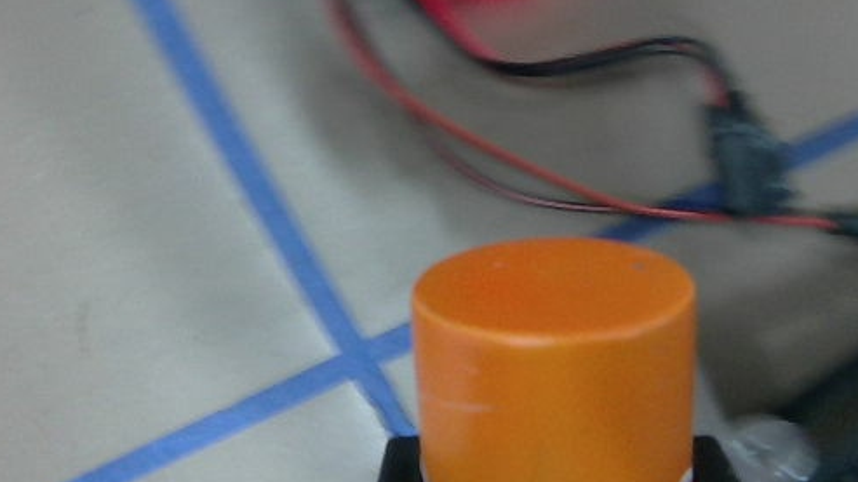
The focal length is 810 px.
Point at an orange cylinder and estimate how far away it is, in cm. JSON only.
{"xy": [557, 408], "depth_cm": 11.2}
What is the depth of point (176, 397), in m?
0.268
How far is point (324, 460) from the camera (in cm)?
27.9
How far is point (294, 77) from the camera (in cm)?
24.2
